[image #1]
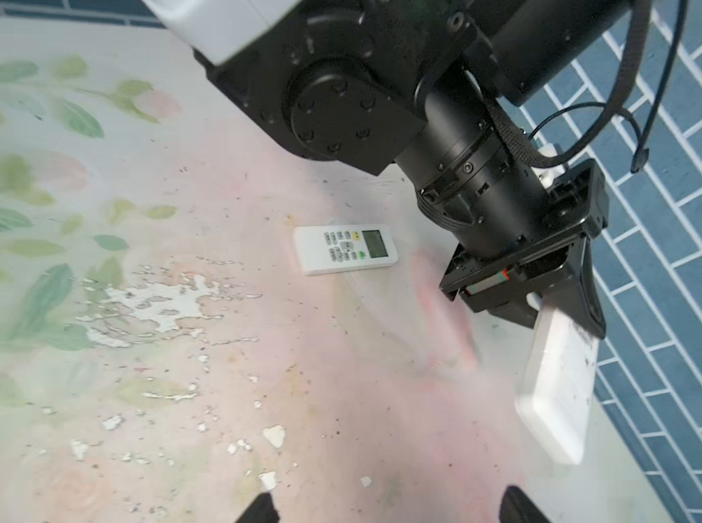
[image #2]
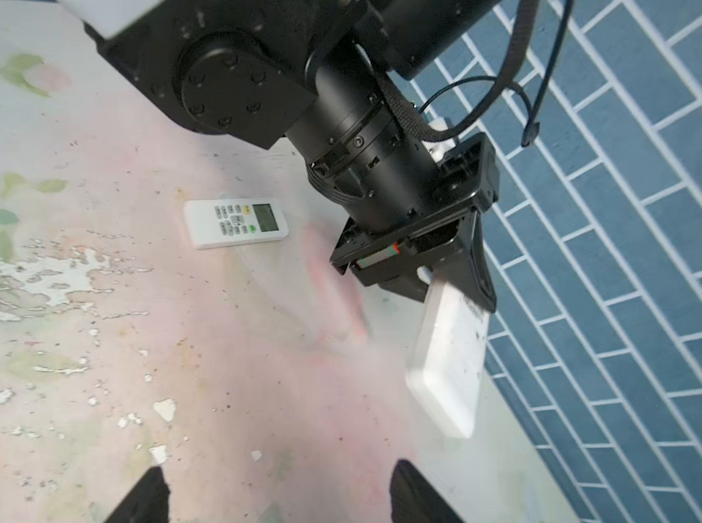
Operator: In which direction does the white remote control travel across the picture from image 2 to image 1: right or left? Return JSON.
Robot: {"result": "right"}
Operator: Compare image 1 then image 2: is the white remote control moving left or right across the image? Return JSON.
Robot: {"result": "left"}
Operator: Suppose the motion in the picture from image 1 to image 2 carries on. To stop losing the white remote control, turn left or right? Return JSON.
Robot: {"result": "left"}
